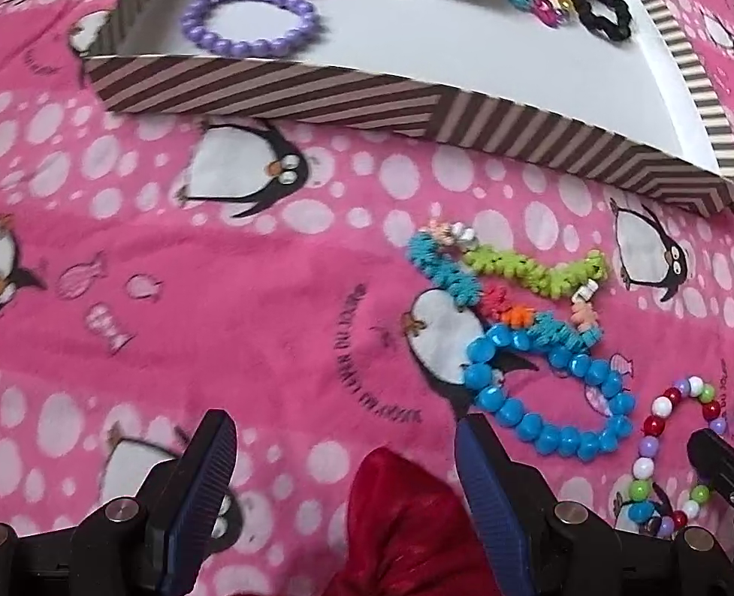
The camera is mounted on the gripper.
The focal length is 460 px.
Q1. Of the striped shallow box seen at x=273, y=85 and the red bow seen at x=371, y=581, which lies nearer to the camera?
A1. The red bow.

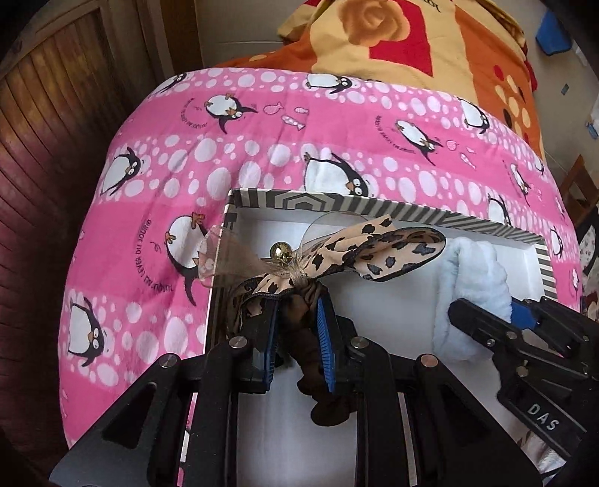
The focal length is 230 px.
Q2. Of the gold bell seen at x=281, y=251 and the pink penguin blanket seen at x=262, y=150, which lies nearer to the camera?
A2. The gold bell.

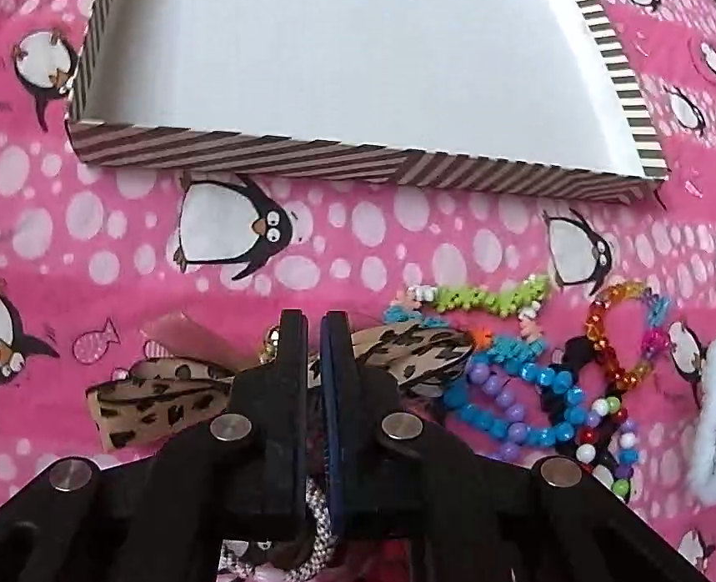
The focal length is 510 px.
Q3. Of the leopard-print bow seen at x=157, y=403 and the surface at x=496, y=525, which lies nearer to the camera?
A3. The surface at x=496, y=525.

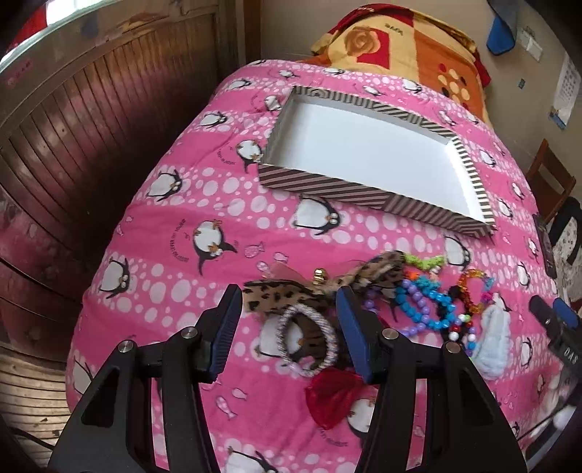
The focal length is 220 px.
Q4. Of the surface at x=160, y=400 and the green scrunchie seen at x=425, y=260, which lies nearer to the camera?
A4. The surface at x=160, y=400.

